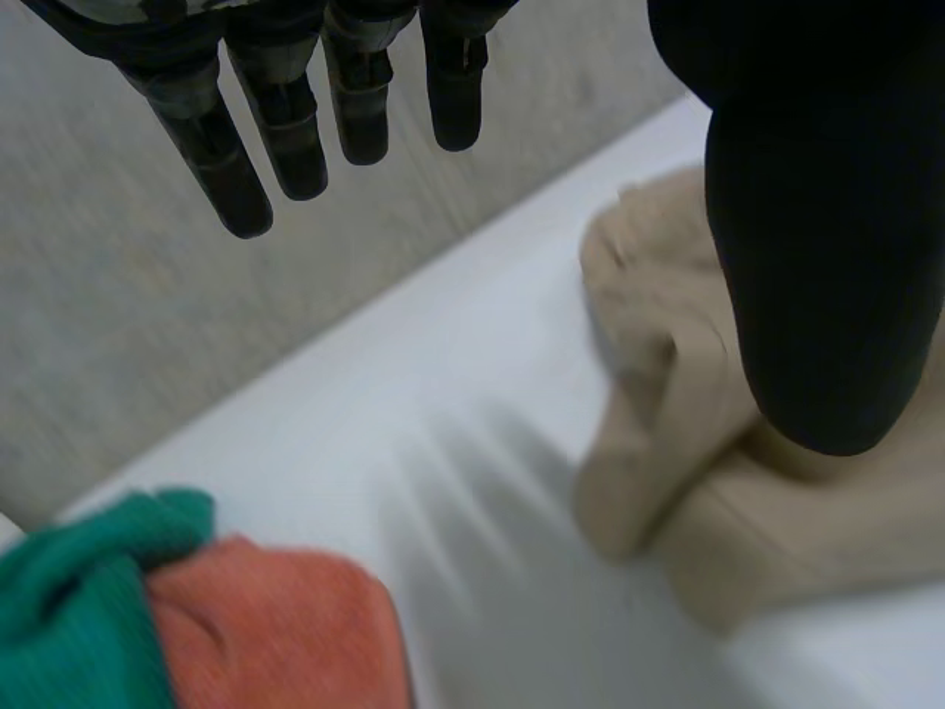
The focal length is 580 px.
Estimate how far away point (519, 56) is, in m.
0.643
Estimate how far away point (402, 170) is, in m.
0.634
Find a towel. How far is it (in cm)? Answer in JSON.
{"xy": [263, 628], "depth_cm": 21.7}
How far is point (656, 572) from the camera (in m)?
0.196
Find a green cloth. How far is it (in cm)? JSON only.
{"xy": [80, 646], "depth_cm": 21.6}
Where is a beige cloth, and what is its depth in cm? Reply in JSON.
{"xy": [733, 528], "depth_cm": 18.2}
